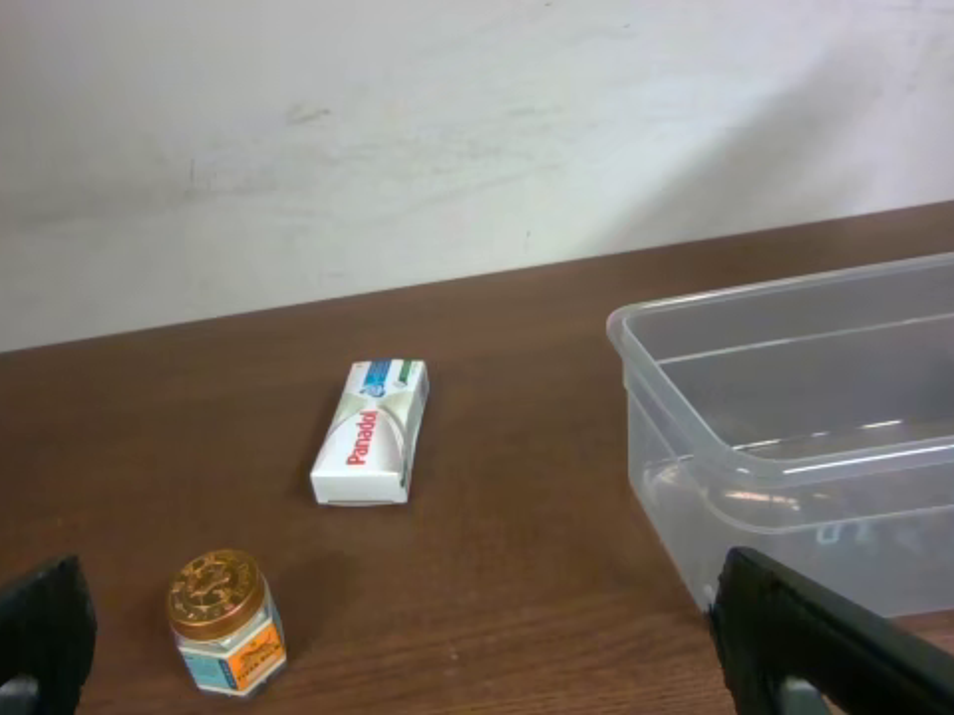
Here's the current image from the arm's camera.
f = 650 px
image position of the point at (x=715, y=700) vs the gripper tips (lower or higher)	Lower
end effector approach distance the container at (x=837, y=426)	0.228 meters
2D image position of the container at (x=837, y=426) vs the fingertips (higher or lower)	Higher
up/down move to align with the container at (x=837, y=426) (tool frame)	Down by 0.115 meters
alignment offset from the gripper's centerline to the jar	Left by 0.071 meters / down by 0.126 meters
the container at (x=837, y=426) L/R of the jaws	Right
